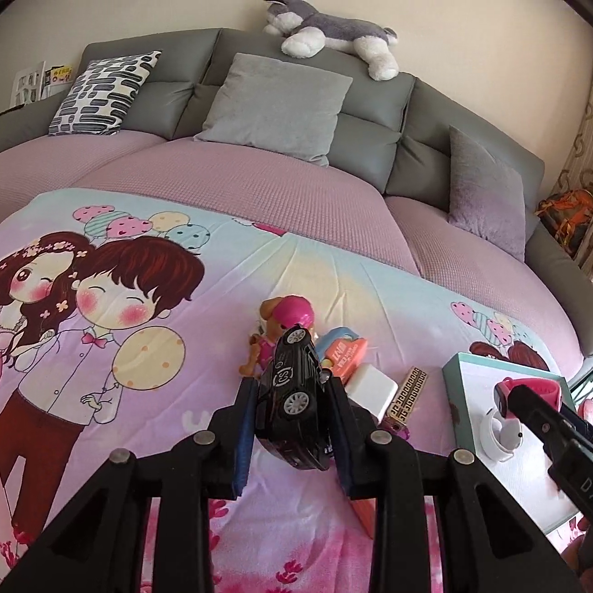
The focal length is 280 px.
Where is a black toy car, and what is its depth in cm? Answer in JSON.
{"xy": [295, 397], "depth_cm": 10.1}
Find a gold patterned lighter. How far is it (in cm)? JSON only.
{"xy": [411, 395], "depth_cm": 23.1}
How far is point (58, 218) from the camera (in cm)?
28.4
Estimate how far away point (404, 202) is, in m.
0.824
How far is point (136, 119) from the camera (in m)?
0.726
